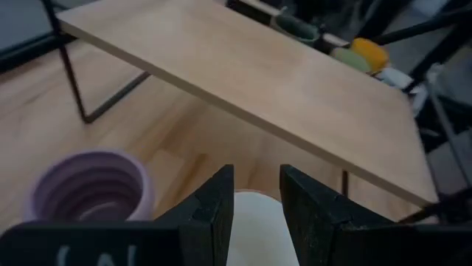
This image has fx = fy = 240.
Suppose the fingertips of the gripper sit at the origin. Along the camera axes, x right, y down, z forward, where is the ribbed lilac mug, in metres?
(-0.148, 0.031, 0.117)
